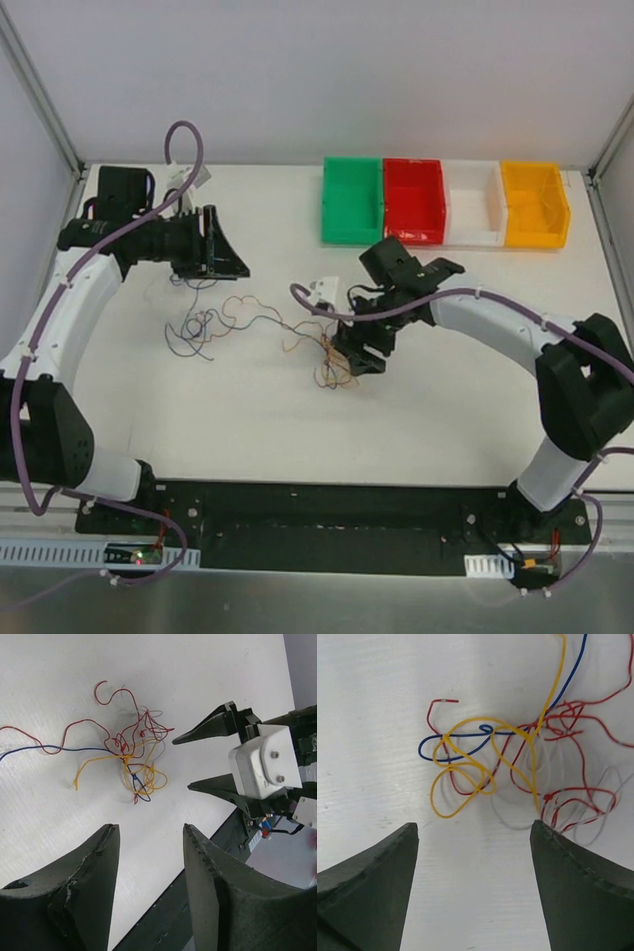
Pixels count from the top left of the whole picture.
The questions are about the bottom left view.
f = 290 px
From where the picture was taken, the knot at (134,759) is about 39.7 cm away.
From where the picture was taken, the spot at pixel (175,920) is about 49.0 cm away.
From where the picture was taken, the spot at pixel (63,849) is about 33.6 cm away.
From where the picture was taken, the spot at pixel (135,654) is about 38.4 cm away.
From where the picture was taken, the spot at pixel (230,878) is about 7.7 cm away.
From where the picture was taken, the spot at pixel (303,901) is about 3.8 cm away.
